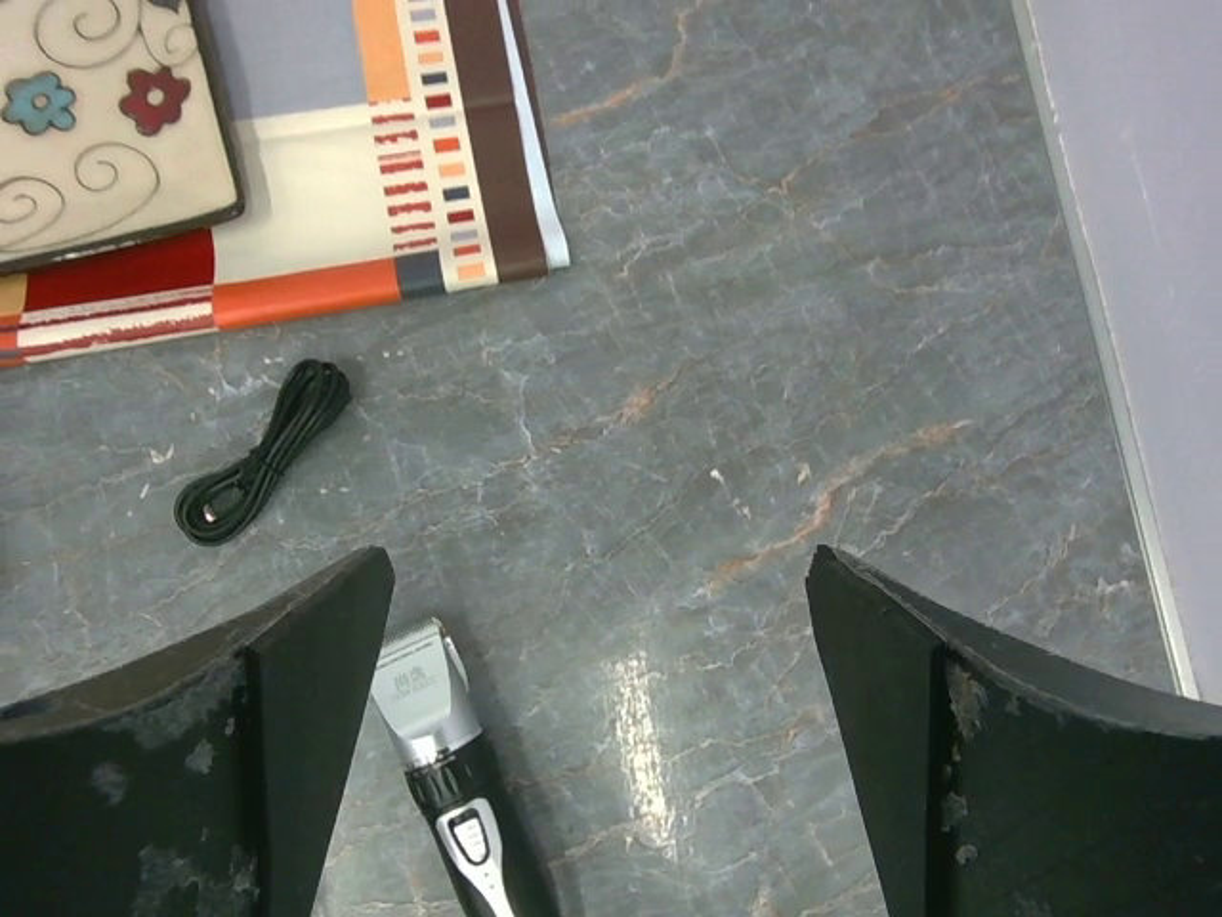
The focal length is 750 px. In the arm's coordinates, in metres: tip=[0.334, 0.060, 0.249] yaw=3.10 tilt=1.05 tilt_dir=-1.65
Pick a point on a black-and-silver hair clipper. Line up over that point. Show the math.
Black-and-silver hair clipper: at (499, 874)
Spot straight below the gripper: (571, 588)
Gap right in the image ≈ -0.032 m
Gap up in the image ≈ -0.122 m
Image right, in the arm's axes = (cos(yaw), sin(yaw)) = (cos(3.10), sin(3.10)) = (-0.999, 0.042)
Image up, in the arm's axes = (-sin(yaw), cos(yaw)) = (-0.042, -0.999)
Move = gap right * image right + gap up * image up = -0.032 * (-0.999, 0.042) + (-0.122) * (-0.042, -0.999) = (0.037, 0.121) m
New position = tip + move = (0.334, 0.060) + (0.037, 0.121) = (0.371, 0.181) m
Length of the move = sqrt(0.037^2 + 0.121^2) = 0.127 m
Lined up before moving (within 0.02 m)? 0.127 >= 0.02, so no
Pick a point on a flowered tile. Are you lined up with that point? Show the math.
Flowered tile: at (117, 153)
Spot straight below the gripper: (571, 588)
Gap right in the image ≈ -0.237 m
Gap up in the image ≈ 0.223 m
Image right, in the arm's axes = (cos(yaw), sin(yaw)) = (cos(3.10), sin(3.10)) = (-0.999, 0.042)
Image up, in the arm's axes = (-sin(yaw), cos(yaw)) = (-0.042, -0.999)
Move = gap right * image right + gap up * image up = -0.237 * (-0.999, 0.042) + 0.223 * (-0.042, -0.999) = (0.227, -0.233) m
New position = tip + move = (0.334, 0.060) + (0.227, -0.233) = (0.561, -0.173) m
Length of the move = sqrt(0.227^2 + (-0.233)^2) = 0.325 m
Lined up (within 0.02 m)? 0.325 >= 0.02, so no
